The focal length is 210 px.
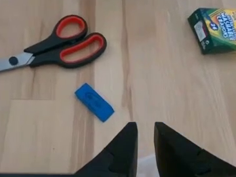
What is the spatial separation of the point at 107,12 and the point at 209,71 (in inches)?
6.93

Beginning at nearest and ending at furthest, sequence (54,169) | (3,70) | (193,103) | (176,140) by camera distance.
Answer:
(176,140) < (54,169) < (3,70) < (193,103)

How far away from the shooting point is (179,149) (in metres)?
0.073

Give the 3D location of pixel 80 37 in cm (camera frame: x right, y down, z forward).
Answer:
(-5.0, -6.7, 28.5)

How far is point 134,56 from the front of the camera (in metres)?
0.299

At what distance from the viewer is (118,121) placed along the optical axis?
255 mm

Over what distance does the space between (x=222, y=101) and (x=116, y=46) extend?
6.70 inches

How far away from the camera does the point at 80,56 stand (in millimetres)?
280

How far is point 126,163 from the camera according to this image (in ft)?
0.209

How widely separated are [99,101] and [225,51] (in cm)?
21.7

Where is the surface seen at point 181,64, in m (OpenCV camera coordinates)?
(0.094, -0.035, 0.310)

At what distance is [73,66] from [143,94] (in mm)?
96

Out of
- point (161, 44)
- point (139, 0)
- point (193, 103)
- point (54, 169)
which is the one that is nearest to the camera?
point (54, 169)

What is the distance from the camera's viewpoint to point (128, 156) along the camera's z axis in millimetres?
68

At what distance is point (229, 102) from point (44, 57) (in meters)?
0.258

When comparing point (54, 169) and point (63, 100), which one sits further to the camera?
point (63, 100)

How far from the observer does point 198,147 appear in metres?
0.074

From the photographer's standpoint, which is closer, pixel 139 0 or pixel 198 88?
pixel 198 88

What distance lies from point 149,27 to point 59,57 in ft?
0.474

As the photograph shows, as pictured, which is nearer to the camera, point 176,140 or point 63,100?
point 176,140

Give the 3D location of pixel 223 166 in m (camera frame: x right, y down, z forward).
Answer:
(0.031, 0.023, 0.060)

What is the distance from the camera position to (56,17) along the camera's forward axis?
0.299 meters

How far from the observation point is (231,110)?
0.964ft
